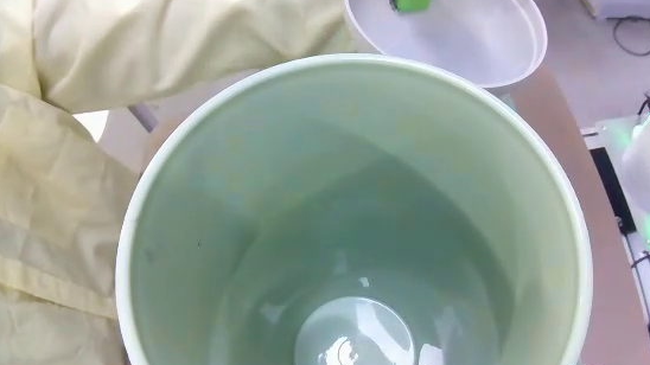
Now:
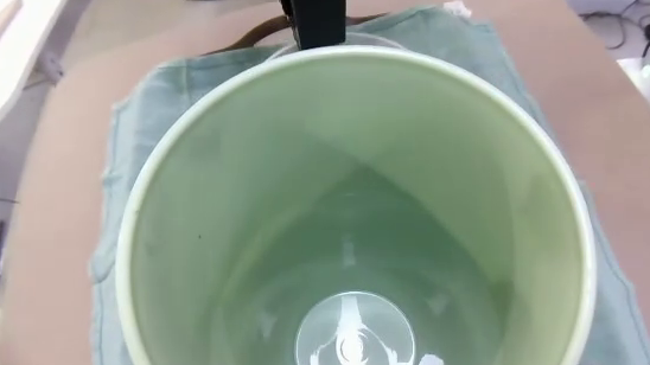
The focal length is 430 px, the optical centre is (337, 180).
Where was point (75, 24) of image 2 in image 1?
hidden
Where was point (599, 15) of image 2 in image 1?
[632, 19]
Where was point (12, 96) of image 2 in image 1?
[101, 136]
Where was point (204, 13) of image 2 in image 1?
hidden
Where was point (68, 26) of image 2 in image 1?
hidden
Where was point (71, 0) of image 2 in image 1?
out of view
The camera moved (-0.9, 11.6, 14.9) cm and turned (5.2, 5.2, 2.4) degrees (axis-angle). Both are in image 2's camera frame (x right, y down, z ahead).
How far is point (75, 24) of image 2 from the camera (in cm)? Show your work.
In image 1: hidden, so can't triangulate
Depth ~ 220.3 cm
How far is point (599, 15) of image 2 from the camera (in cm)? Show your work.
In image 1: (632, 19)
Lens distortion: too large to triangulate
Depth ~ 180.7 cm
